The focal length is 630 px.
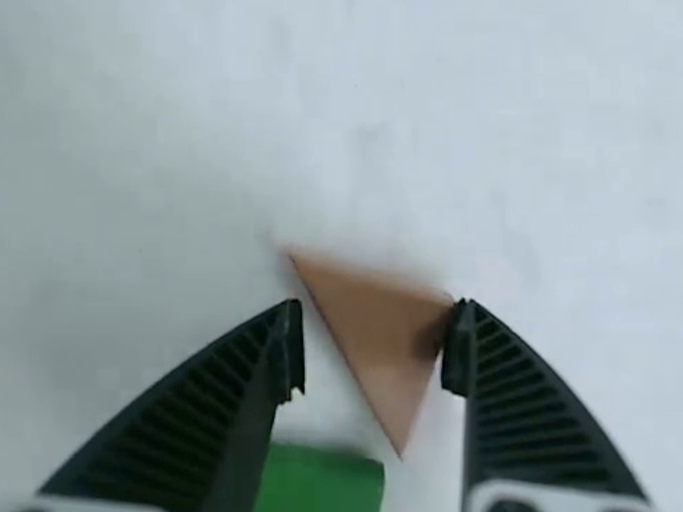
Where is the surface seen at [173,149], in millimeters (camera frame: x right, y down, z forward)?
(-33, -21, 123)

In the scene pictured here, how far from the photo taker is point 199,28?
0.385ft

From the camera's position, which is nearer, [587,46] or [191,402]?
[191,402]

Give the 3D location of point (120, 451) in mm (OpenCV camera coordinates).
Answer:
(-31, 27, 88)

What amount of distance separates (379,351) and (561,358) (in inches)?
1.51

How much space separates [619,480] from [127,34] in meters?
0.11

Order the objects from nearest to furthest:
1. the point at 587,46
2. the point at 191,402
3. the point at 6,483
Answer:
the point at 191,402 < the point at 587,46 < the point at 6,483

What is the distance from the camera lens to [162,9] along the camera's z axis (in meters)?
0.12

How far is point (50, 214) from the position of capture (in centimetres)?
12.6

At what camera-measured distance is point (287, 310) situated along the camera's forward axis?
4.70 inches

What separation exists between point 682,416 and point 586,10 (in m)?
0.09

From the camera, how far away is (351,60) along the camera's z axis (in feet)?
0.39

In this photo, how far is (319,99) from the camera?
12.0cm

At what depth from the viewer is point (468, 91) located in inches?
4.72

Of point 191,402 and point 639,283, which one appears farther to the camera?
point 639,283

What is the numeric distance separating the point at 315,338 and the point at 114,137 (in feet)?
0.19

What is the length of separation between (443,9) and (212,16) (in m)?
0.04

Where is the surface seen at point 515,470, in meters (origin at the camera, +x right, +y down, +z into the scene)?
(0.024, 0.029, 0.087)

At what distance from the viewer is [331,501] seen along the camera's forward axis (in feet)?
0.43

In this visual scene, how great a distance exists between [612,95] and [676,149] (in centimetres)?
1.7

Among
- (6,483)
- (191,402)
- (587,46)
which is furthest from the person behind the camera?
(6,483)

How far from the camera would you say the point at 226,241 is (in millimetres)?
127

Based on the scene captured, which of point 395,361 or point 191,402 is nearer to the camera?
point 191,402
